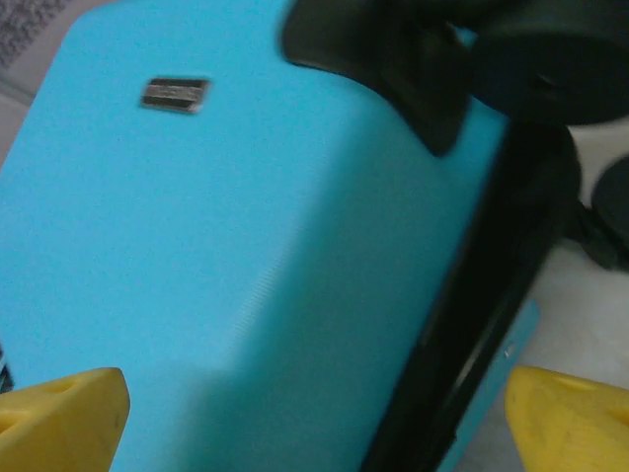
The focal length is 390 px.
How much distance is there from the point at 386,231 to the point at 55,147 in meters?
0.220

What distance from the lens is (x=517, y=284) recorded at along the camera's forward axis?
153 mm

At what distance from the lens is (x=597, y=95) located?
0.390 feet

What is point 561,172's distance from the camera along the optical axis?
157mm

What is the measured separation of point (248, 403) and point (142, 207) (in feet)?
0.285

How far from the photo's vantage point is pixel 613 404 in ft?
0.232

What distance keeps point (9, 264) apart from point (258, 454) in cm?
20.2

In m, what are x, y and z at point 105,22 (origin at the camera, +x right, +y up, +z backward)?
(-0.137, 0.140, -0.252)

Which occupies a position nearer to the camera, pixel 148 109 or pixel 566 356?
pixel 148 109

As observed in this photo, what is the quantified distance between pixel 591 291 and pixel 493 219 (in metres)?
0.113

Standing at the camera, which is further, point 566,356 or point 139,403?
point 566,356

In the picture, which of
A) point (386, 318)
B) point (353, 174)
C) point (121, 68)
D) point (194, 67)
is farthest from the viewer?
point (121, 68)

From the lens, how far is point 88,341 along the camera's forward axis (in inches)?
5.79

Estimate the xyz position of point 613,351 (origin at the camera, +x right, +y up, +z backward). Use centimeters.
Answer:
(16.6, -6.4, -21.2)

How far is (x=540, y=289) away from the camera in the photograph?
24.2cm

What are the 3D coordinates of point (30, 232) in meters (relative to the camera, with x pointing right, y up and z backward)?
(-0.162, 0.002, -0.219)

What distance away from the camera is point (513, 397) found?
0.091 m

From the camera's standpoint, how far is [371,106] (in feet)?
0.377

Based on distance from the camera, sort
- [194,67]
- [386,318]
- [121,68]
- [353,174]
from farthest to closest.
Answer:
[121,68]
[194,67]
[386,318]
[353,174]

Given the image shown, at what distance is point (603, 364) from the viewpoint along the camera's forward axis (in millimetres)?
213

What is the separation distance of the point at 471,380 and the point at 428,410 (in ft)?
0.071

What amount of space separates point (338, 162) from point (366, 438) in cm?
11.1

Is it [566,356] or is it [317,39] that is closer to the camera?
[317,39]
